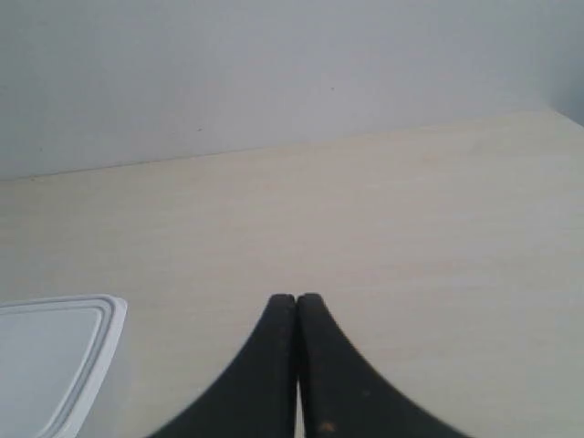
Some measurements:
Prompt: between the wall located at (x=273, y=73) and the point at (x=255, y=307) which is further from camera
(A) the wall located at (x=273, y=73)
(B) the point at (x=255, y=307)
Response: (A) the wall located at (x=273, y=73)

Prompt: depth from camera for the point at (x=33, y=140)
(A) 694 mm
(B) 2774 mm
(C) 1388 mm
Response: (A) 694 mm

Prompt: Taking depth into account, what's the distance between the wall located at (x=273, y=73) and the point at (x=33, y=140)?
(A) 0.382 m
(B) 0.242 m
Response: (A) 0.382 m

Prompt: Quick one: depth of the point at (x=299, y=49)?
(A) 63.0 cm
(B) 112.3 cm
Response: (A) 63.0 cm

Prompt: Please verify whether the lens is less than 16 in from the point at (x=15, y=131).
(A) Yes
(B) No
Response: (B) No

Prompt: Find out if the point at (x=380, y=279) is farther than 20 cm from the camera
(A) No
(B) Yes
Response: (B) Yes

